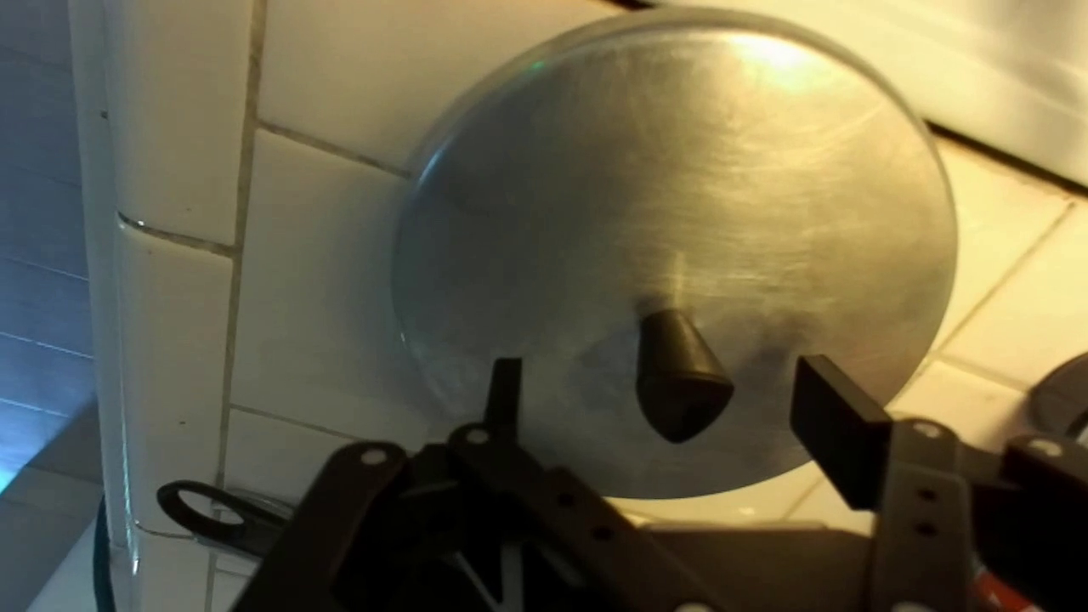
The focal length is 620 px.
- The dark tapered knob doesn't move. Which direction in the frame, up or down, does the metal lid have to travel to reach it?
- Down
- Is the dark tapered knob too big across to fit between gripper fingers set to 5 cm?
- No
